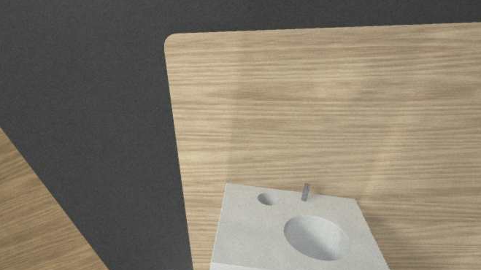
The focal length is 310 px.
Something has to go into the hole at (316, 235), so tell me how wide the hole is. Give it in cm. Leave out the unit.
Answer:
4
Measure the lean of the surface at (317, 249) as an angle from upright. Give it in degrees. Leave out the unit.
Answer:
64
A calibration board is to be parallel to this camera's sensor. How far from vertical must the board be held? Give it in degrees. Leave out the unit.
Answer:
68
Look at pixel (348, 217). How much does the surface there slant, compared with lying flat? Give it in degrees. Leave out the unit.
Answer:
90
